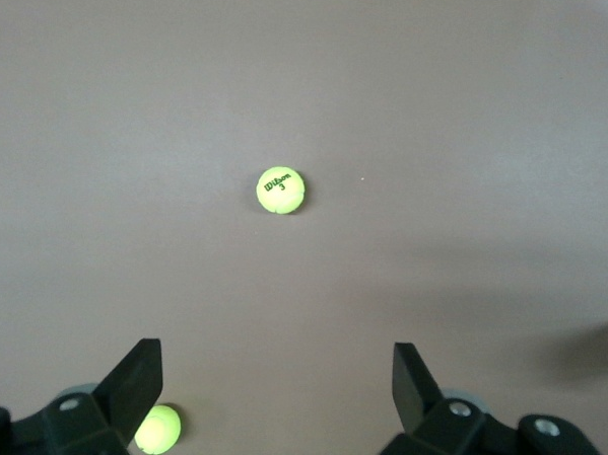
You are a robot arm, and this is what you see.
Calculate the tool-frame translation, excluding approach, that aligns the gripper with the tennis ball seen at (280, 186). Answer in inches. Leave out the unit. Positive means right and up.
[-0.8, 2.7]
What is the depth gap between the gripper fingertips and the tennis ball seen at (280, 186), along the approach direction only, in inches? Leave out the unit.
15.4
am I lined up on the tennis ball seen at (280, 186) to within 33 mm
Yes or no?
No.
